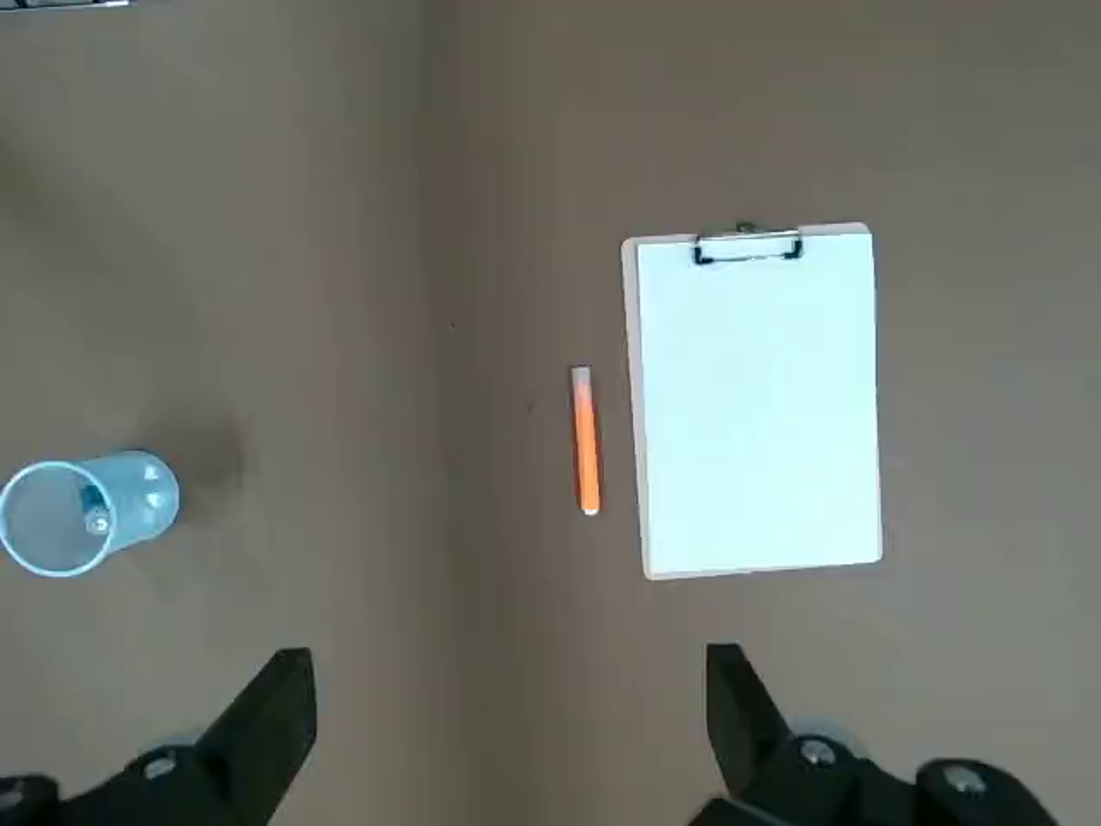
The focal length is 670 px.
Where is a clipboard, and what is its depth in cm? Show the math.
Position in the image: (750, 319)
Edges: (745, 224), (768, 569)
Size in the image = √((768 - 745)² + (569 - 224)²) = 346 px
Physical size ≈ 31.4 cm
Distance from the camera = focal length × physical size / size in the image = 670 × 31.4 / 346 = 60.8 cm
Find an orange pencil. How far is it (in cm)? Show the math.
Position in the image: (582, 377)
Edges: (582, 367), (590, 514)
Size in the image = √((590 - 582)² + (514 - 367)²) = 147 px
Physical size ≈ 13.4 cm
Distance from the camera = focal length × physical size / size in the image = 670 × 13.4 / 147 = 61.1 cm
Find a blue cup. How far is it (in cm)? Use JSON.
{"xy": [71, 515], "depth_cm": 54.5}
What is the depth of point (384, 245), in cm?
59.0
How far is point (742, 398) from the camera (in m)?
0.603
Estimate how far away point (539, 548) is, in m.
0.608
